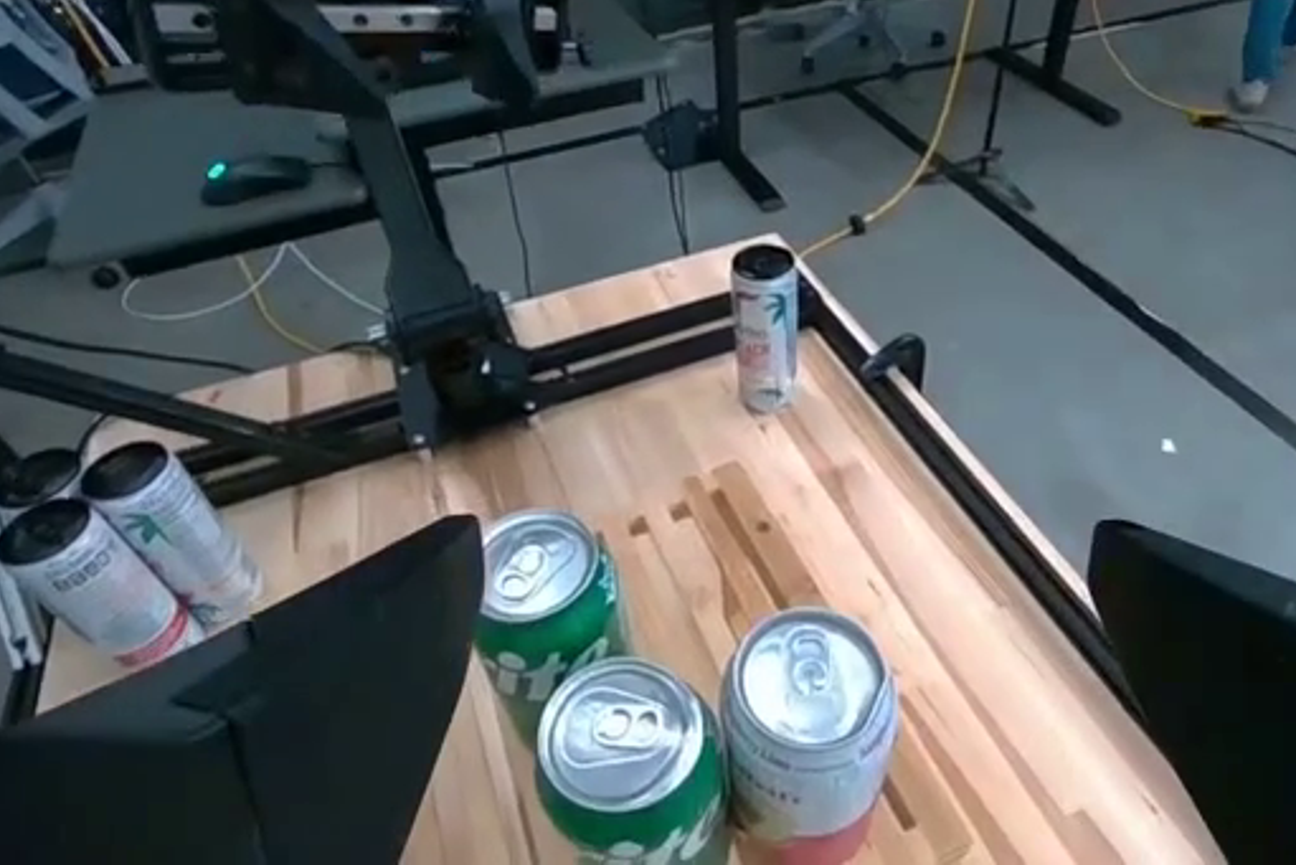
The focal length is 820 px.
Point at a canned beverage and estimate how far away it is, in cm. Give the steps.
Position in the image: (627, 749)
Endpoints: (536, 760), (724, 760)
Apparent size = 724 - 536 = 188 px
True size ≈ 6.4 cm
Depth = focal length × true size / apparent size = 820 × 6.4 / 188 = 27.9 cm
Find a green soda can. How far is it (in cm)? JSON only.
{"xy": [549, 627], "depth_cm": 31.1}
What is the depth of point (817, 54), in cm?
351.1
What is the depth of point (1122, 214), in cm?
262.4
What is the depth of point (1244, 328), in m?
2.198
